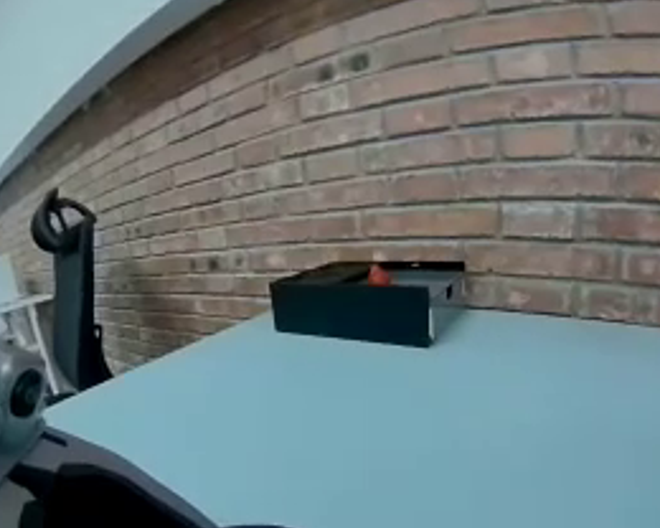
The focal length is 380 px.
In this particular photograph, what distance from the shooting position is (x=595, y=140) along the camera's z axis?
517 mm

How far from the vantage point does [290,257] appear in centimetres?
84.6

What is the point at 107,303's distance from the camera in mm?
1379

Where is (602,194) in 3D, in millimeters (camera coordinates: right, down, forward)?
(394, -117, 520)

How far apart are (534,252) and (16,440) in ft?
2.14

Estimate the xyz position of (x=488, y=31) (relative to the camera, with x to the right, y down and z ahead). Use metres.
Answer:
(0.246, -0.368, 0.572)

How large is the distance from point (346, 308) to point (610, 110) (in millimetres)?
476

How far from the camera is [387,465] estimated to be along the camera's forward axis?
0.838 ft

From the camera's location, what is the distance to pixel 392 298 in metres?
0.49

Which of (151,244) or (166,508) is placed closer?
(166,508)

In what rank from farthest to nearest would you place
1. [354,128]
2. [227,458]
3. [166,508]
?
[354,128]
[227,458]
[166,508]

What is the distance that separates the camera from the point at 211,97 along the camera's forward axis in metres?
0.89

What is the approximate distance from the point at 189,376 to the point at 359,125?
0.53 meters

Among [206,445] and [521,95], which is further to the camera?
[521,95]

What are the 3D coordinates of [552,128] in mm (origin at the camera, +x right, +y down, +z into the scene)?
(326, -211, 548)

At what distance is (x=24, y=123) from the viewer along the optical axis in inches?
49.13

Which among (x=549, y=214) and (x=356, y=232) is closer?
(x=549, y=214)

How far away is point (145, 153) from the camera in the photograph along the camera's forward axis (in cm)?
107.1

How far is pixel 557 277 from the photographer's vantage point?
1.864ft

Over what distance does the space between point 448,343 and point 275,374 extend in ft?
0.75

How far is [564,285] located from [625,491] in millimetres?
417

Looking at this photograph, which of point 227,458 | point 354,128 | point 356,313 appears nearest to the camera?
point 227,458

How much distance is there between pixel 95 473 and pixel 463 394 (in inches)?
12.92
